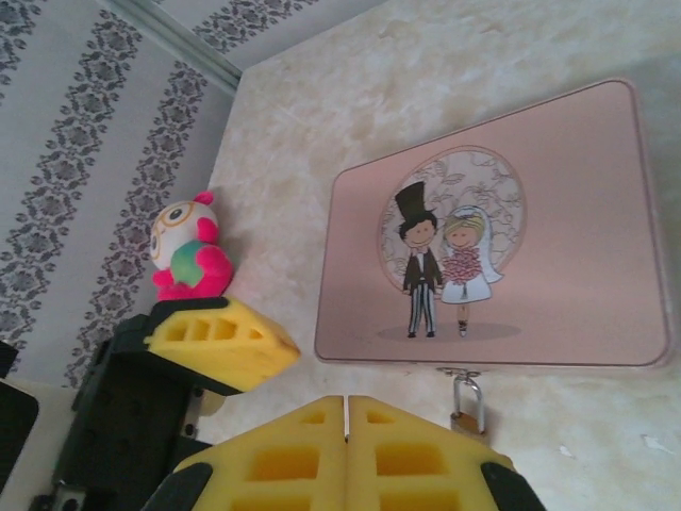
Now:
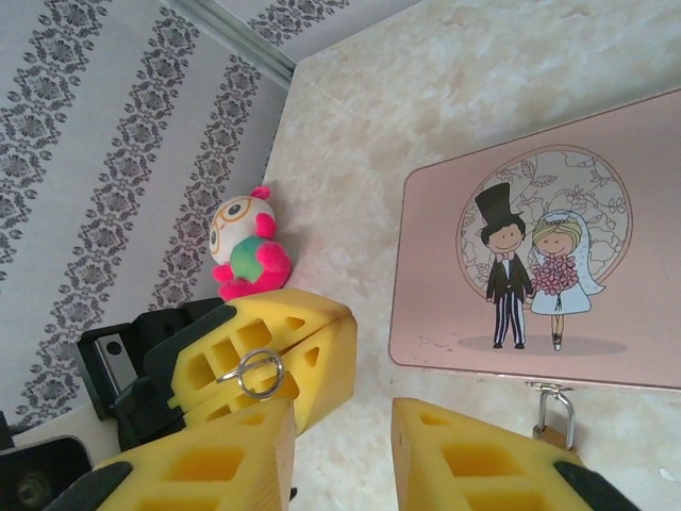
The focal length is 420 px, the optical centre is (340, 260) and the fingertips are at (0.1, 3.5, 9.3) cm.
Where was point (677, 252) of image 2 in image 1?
[561, 241]
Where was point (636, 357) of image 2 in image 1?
[529, 338]
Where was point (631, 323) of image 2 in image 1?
[524, 307]
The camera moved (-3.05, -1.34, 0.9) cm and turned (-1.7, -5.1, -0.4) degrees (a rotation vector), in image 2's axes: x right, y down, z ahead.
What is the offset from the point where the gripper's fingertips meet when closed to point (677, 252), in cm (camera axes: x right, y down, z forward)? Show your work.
Match in image 1: (561, 241)
Lens distortion: small
Without the rotation = (561, 241) rotated by (1.7, 5.1, 0.4) degrees = (612, 229)
Shift in x = 612 − 677 = -65 px
Pixels from centre = 612 − 340 = 272 px
Depth = (focal length × move right − pixels from centre × move ahead) ÷ shift = (420 × (-3.05) − 272 × 0.9) ÷ (-65) = (-1281 − 244.8) ÷ (-65) = -1525.8 ÷ (-65) = 23.5 cm
Right of the camera ≈ 19.1 cm
Down from the camera ≈ -0.4 cm
From the fingertips = (right, down, depth) − fingertips = (19.1, -0.4, 23.5) − (0.1, 3.5, 9.3) = (19.0, -3.9, 14.2) cm
Would the fingertips close on that exact spot? no
